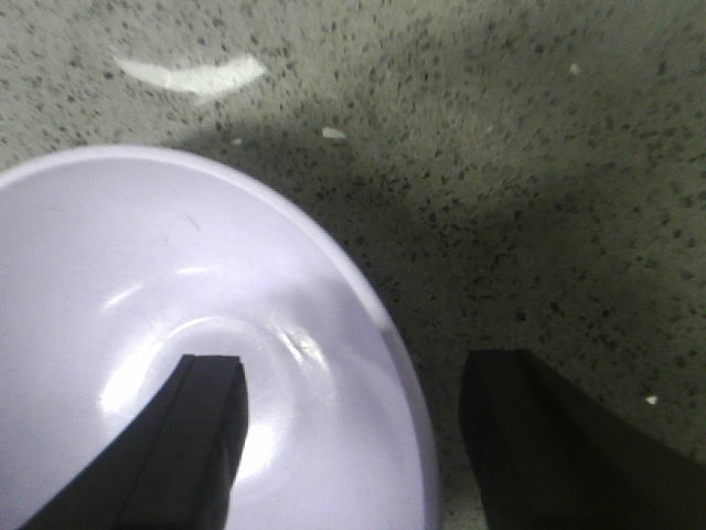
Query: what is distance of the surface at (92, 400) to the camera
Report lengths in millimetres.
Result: Approximately 150 mm.
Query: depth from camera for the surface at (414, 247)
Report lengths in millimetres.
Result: Approximately 149 mm.
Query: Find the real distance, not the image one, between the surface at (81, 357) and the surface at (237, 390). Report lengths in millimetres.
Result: Approximately 68 mm.
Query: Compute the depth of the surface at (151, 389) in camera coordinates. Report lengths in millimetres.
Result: Approximately 153 mm.
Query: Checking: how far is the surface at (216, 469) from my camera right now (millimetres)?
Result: Approximately 87 mm.
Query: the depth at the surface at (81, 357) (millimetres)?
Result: Approximately 148 mm.
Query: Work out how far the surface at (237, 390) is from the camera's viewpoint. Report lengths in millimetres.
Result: Approximately 103 mm.
